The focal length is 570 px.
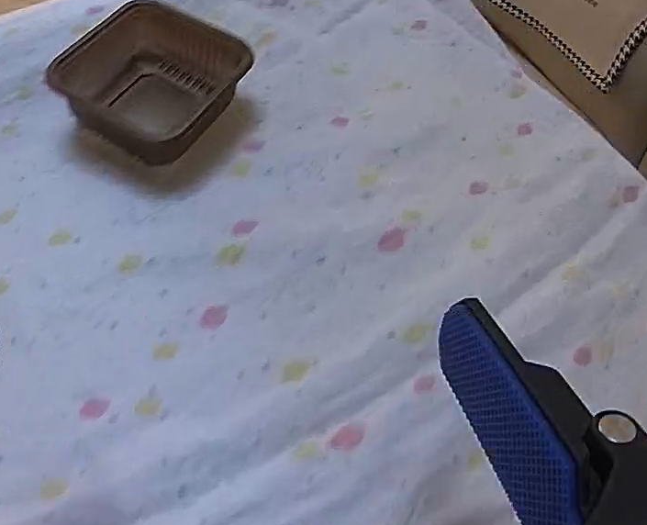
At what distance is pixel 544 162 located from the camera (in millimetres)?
241

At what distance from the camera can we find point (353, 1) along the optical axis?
0.288 m

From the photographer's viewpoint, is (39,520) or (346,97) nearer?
(39,520)

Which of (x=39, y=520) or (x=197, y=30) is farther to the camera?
(x=197, y=30)

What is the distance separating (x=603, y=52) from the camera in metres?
0.921

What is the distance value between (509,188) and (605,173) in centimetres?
5.5

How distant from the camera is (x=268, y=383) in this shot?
0.174 m

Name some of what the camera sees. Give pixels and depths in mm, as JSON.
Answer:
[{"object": "brown square plastic tray", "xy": [150, 92], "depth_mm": 232}, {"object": "white spotted tablecloth", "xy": [217, 517], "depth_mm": 148}]

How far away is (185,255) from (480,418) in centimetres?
12.6

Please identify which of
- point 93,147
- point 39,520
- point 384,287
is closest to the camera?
point 39,520

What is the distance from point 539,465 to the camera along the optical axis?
79 mm

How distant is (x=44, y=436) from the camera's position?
153 mm

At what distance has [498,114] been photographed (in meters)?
0.256

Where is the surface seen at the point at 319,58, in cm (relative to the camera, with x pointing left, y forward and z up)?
(0.0, 26.3, 9.8)

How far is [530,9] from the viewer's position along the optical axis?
105.9 centimetres

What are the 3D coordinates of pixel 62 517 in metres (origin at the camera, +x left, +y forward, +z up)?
(0.070, 0.140, -0.077)

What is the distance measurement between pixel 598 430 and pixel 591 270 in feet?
0.488

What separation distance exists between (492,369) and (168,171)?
0.528 ft
